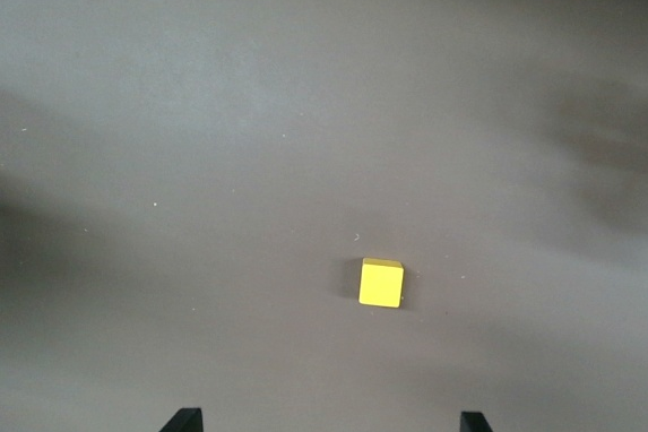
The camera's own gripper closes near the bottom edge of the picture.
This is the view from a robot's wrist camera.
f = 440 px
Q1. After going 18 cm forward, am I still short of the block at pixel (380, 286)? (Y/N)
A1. Y

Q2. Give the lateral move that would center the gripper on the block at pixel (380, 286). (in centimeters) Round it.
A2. Right: 3 cm

